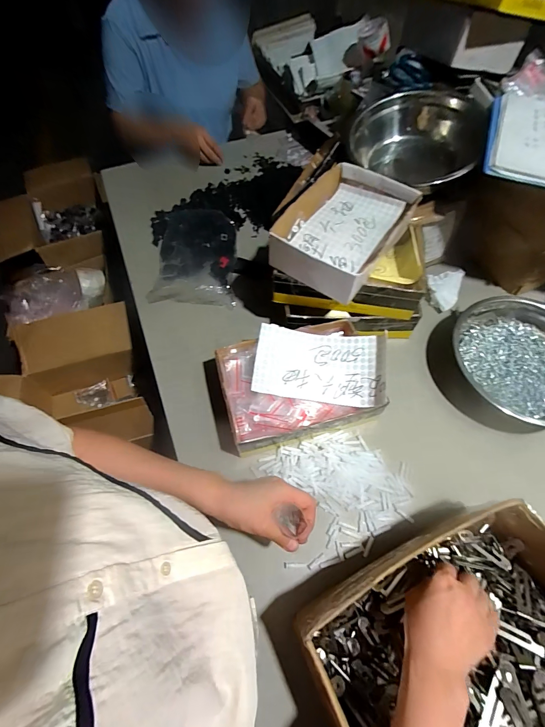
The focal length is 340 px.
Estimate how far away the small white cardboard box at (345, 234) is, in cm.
56.5
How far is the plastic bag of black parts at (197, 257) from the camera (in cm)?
75.0
